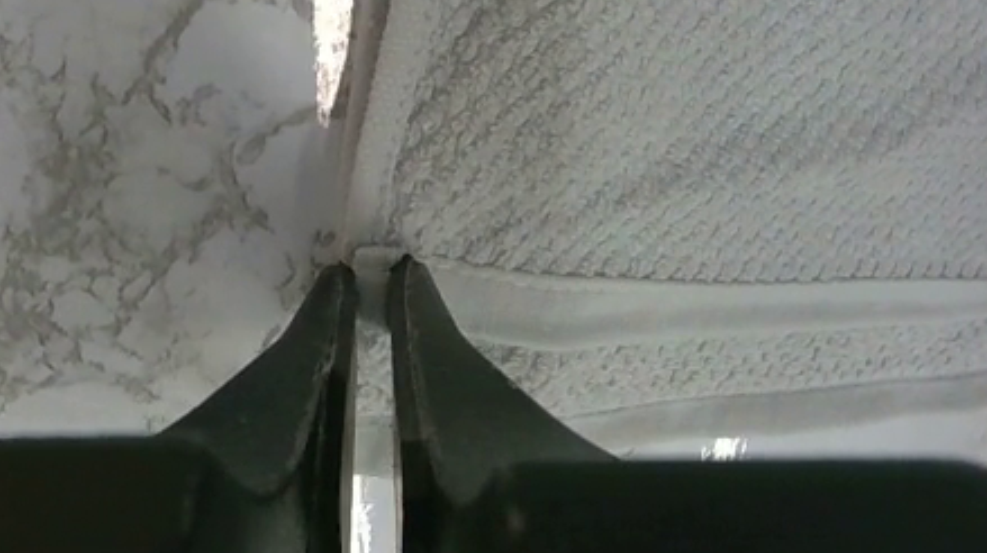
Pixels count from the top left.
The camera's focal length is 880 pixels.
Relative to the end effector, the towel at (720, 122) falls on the right.
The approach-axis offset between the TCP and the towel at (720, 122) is 1.0 in.
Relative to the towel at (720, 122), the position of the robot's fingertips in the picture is lower.
